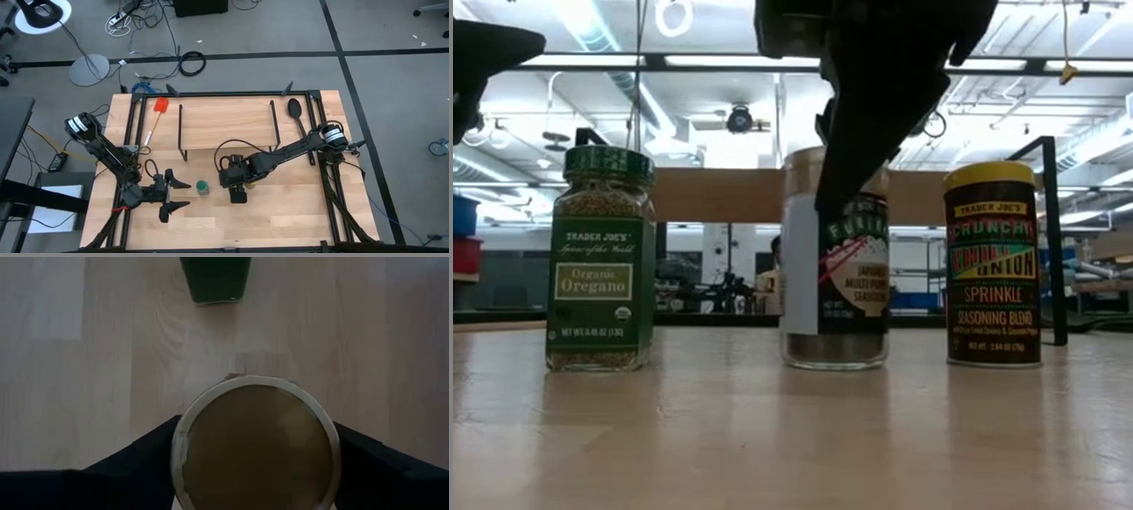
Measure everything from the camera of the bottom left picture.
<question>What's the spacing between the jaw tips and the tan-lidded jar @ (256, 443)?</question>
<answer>29 millimeters.</answer>
